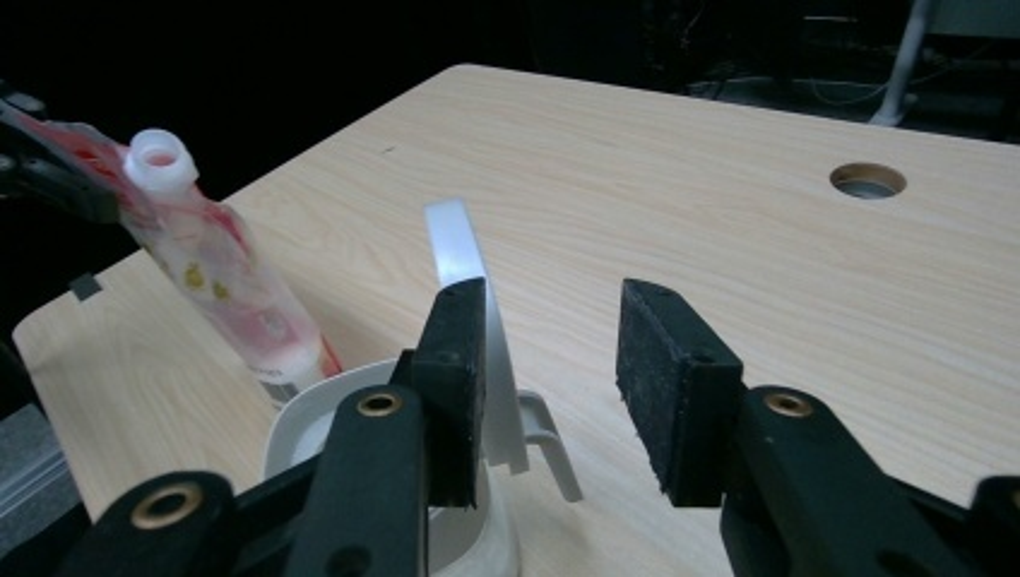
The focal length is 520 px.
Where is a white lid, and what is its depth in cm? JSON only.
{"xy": [159, 169], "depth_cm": 19.0}
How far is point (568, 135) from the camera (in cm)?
53.0
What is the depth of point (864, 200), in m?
0.38
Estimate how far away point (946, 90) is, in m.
1.45
